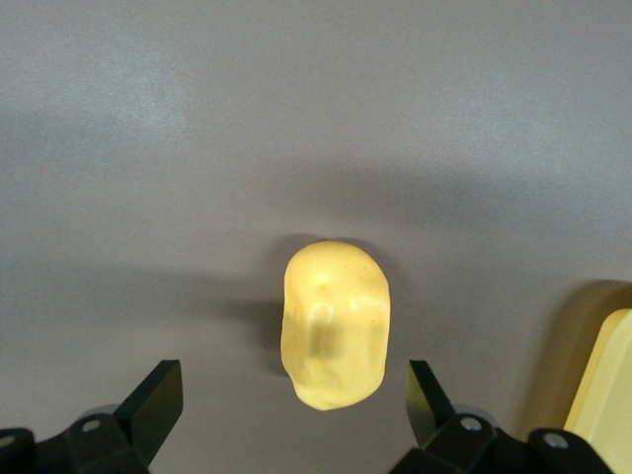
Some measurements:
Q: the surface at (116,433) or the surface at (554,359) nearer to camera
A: The surface at (116,433).
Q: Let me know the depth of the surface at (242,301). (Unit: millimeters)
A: 218 millimeters.
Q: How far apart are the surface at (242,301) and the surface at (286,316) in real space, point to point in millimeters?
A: 36 millimeters.
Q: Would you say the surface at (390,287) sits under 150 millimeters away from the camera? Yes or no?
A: No.
